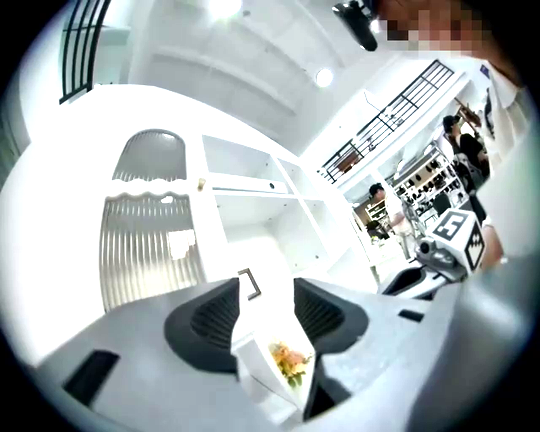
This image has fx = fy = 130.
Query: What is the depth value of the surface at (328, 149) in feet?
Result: ~16.6 ft.
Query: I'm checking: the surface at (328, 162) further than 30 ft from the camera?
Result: No.
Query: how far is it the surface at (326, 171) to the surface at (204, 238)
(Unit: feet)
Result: ~17.0 ft.
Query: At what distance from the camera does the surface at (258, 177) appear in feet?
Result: ~2.5 ft.
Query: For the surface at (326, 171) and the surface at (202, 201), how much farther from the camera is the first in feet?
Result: ~13.9 ft.
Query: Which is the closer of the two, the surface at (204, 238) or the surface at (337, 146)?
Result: The surface at (204, 238).
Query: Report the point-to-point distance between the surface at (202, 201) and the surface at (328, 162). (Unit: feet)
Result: ~17.4 ft.
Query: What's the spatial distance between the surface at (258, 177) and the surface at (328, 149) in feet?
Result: ~19.0 ft.
